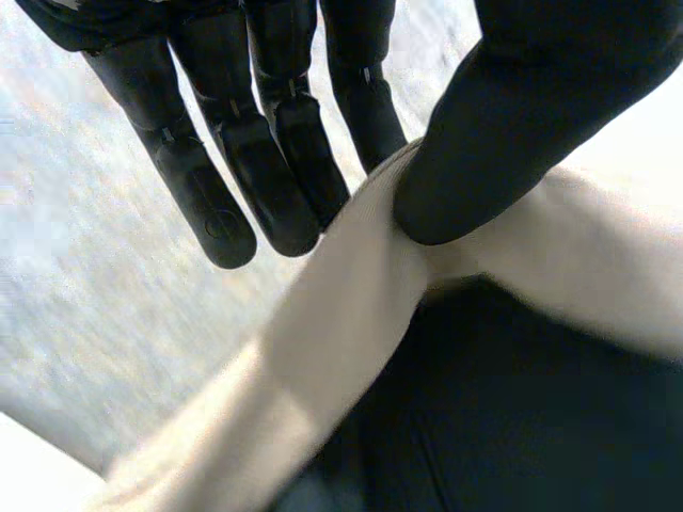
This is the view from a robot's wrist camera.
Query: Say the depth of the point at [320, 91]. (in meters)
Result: 0.526
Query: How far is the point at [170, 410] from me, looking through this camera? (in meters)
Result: 0.484
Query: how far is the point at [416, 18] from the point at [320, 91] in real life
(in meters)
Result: 0.174
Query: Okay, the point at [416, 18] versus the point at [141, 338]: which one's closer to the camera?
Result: point at [141, 338]
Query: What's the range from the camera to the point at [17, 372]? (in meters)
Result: 0.440
